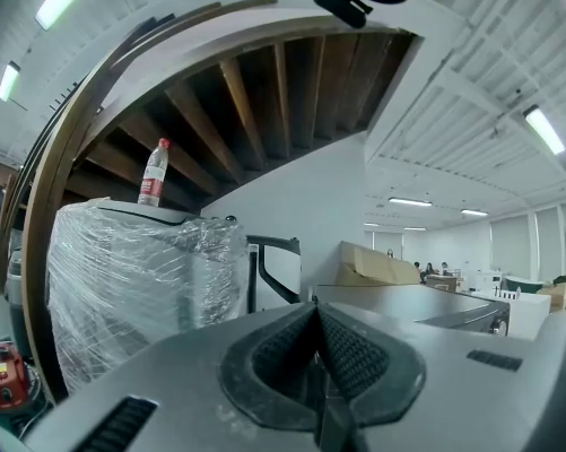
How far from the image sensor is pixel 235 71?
0.689m

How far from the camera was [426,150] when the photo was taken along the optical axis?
1.826m

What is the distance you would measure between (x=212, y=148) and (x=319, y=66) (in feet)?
2.778

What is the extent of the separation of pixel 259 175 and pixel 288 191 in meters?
0.340

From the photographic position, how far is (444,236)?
151.17 inches

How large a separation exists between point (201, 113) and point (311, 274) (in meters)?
1.527

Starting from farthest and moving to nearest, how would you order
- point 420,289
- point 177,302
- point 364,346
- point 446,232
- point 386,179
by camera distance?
point 446,232
point 386,179
point 420,289
point 177,302
point 364,346

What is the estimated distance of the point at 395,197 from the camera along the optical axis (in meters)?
3.446

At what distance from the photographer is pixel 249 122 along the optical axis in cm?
105.3

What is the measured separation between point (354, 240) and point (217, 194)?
144.6cm

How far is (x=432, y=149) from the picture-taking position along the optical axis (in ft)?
5.804

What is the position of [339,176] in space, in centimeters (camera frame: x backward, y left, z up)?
(-166.8, -58.0, 51.8)

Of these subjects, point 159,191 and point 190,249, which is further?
point 159,191

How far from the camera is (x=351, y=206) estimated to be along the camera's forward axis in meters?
1.642

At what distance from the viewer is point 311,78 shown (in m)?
0.852

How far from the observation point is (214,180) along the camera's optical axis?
5.171 feet

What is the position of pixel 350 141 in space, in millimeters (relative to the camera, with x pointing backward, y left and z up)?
(-1693, -740, 957)

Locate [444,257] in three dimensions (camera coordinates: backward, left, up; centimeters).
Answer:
(-376.7, -484.0, -100.3)

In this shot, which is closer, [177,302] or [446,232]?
[177,302]

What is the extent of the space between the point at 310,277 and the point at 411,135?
2161 millimetres

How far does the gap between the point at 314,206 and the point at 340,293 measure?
1138 millimetres

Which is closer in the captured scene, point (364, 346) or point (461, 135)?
point (364, 346)

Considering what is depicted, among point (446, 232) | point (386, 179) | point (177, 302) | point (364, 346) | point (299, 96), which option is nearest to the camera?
point (364, 346)
